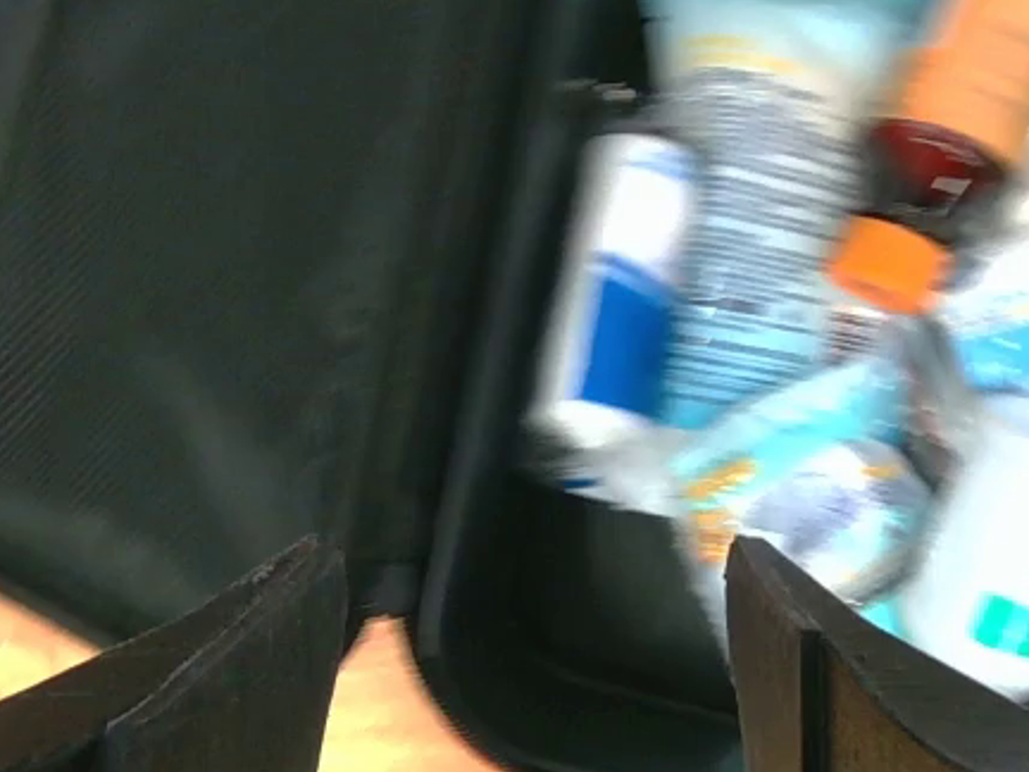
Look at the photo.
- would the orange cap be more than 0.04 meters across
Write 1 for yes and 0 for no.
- 0
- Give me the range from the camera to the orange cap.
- approx. 0.265 meters
